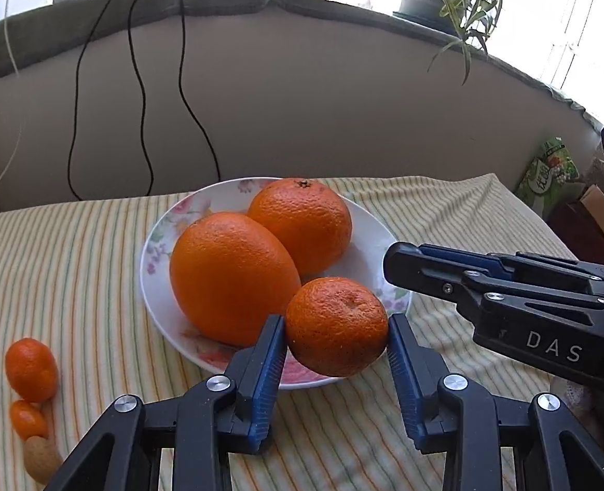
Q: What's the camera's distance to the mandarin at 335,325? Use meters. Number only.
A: 0.101
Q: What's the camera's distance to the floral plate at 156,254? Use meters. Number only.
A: 0.190
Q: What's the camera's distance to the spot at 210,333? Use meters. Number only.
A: 0.151
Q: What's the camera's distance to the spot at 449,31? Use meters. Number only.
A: 0.414
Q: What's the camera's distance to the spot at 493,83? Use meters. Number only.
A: 0.472
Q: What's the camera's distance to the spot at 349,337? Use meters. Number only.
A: 0.100
